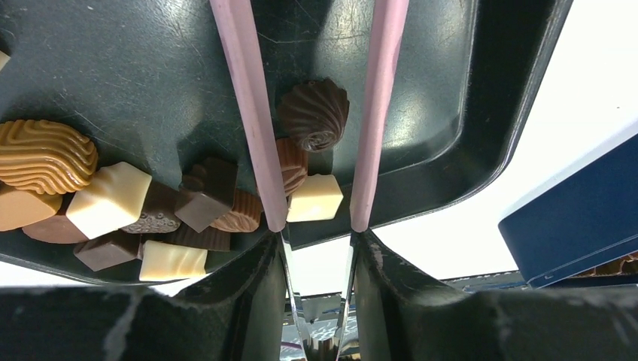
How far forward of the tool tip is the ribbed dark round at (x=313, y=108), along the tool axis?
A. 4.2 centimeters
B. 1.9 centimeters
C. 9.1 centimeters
B. 1.9 centimeters
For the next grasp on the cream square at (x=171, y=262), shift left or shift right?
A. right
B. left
B. left
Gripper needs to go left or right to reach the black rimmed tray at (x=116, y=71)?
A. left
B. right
A. left
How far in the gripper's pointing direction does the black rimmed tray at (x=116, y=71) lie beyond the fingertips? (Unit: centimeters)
1.8 centimeters
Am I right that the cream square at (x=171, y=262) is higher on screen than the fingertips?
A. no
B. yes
A. no
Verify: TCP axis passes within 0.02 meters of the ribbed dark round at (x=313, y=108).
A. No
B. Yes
A. No
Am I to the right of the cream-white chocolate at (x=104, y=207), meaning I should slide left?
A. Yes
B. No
A. Yes
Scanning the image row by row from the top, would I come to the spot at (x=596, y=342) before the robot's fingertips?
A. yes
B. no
B. no
